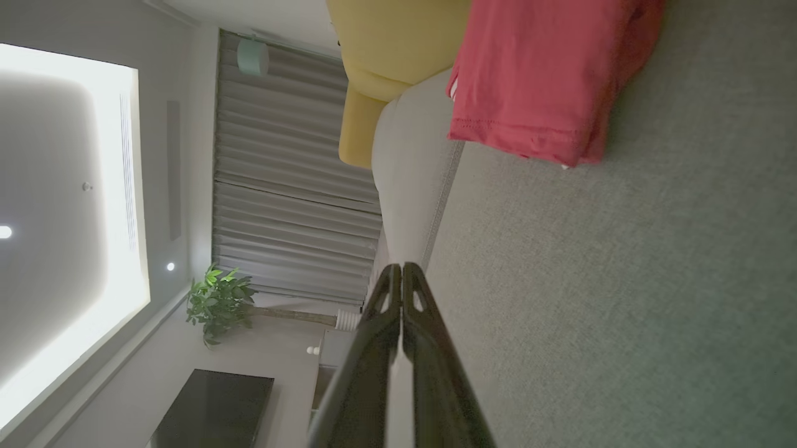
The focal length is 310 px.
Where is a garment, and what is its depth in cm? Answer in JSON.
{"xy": [551, 55], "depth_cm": 15.2}
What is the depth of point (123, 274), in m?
2.880
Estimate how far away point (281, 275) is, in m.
4.113
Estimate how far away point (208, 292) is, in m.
3.232
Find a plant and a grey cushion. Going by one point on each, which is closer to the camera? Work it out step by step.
Plant: pixel (220, 305), depth ≈ 320.1 cm
Grey cushion: pixel (416, 157), depth ≈ 68.3 cm
Depths: 68.3 < 320.1
Answer: grey cushion
